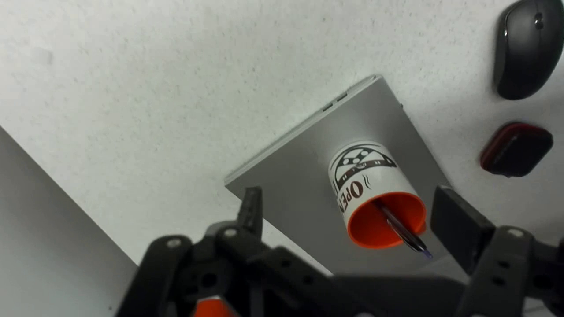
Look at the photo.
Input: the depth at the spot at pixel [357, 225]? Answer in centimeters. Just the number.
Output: 36.5
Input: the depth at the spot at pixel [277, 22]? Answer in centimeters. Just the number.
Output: 32.0
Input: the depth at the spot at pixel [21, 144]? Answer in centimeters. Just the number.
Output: 37.4
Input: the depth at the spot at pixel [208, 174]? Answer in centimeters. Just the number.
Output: 42.2
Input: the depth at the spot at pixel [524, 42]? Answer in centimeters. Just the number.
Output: 33.5
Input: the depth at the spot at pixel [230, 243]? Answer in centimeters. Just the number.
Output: 11.0
